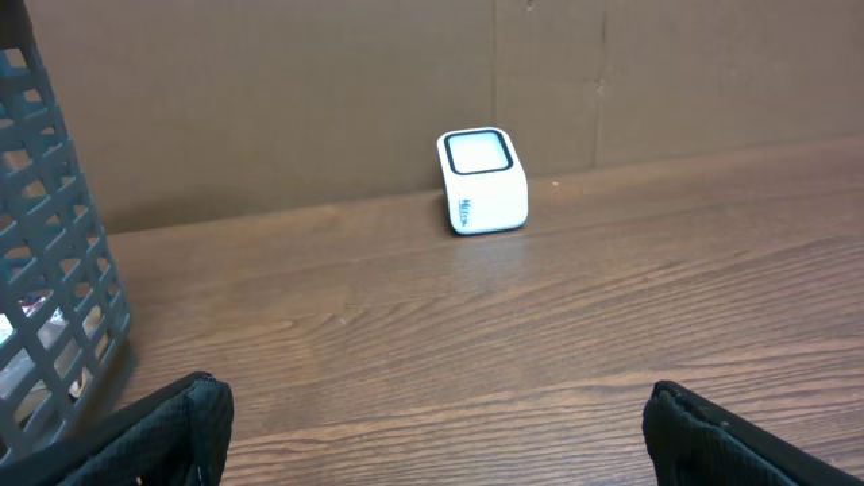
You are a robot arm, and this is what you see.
Report fingertip-to-grey basket at pixel column 58, row 269 range. In centimeters, please.
Answer:
28.6
